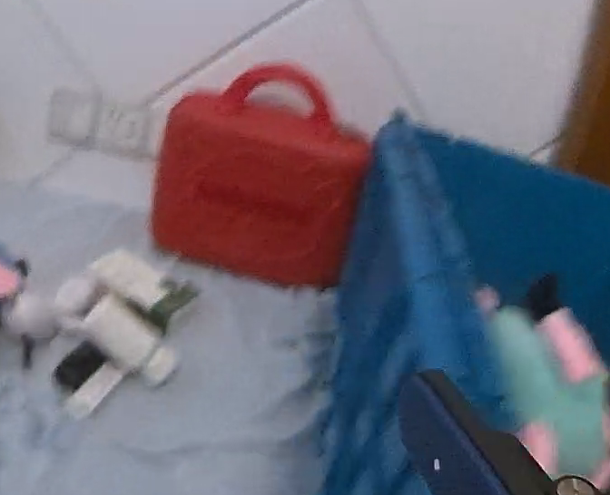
- i need the depth for the point at (x=25, y=402)
- approx. 48.4 centimetres
- The point at (x=232, y=52) further away than the point at (x=19, y=442)?
- yes
- Depth of the point at (x=136, y=104) from the viewer?
- approx. 81.5 centimetres
